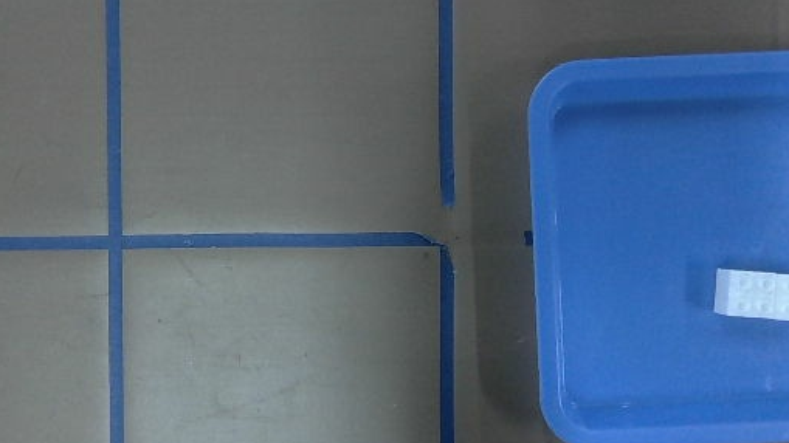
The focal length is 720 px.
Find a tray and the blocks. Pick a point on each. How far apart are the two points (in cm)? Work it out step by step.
Tray: pixel (543, 322), depth ~ 48.7 cm
Blocks: pixel (766, 293), depth ~ 49.8 cm
Offset in the image plane ~ 16.0 cm
Depth offset = 49.8 - 48.7 = 1.1 cm
Straight-line distance = sqrt(offset in the image plane**2 + depth offset**2) = sqrt(16.0**2 + 1.1**2) = 16.0 cm
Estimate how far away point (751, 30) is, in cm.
51.3
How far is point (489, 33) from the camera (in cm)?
51.8
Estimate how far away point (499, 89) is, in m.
0.518
